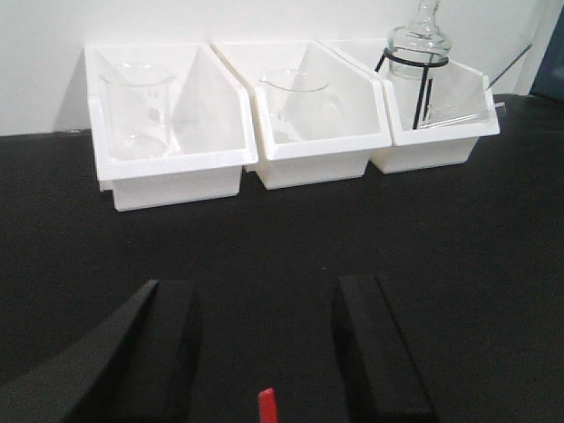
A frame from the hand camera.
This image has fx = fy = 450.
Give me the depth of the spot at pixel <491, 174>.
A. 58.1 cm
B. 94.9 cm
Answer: A.
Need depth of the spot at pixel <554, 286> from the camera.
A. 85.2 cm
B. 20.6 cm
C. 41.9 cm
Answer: C.
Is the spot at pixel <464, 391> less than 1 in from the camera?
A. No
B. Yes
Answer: A.
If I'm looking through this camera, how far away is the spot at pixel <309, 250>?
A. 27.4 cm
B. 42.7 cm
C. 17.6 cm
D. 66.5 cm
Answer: B.
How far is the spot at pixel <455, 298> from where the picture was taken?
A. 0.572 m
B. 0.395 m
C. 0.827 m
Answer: B.
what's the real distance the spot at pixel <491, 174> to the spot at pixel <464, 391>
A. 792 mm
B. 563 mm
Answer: B.
